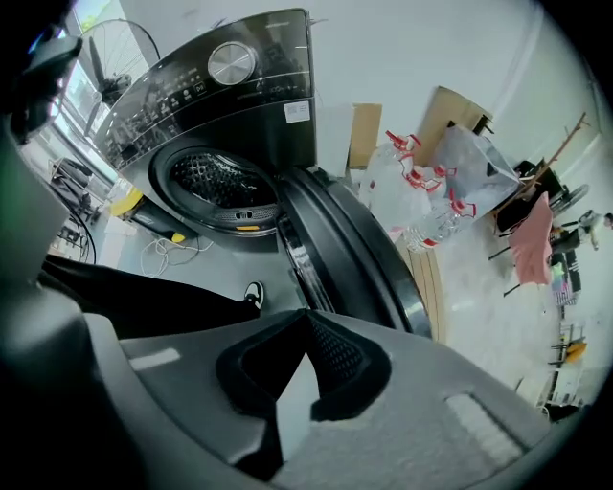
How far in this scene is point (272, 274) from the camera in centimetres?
79.8

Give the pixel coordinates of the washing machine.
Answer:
[239, 86]

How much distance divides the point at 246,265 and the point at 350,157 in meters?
1.054

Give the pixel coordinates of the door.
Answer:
(351, 252)

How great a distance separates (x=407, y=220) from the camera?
59.3 cm

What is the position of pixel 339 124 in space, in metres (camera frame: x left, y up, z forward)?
(-0.188, 0.623, 0.645)

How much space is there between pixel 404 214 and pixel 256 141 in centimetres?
65.5

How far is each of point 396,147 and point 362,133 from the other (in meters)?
0.323

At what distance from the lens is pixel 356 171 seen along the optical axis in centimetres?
103.4

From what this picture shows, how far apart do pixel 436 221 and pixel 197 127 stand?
0.959 m

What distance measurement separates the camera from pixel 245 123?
0.653ft

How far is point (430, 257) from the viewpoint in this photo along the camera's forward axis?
0.918 meters

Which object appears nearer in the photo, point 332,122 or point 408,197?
point 408,197

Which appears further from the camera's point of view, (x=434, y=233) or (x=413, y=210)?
(x=434, y=233)

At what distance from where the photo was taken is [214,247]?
34.35 inches

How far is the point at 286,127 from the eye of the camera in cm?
21.3

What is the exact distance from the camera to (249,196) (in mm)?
541

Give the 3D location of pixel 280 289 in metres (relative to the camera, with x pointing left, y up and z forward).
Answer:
(0.134, -0.269, 0.767)

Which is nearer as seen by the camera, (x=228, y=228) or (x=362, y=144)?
(x=228, y=228)

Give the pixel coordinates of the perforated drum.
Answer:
(215, 182)
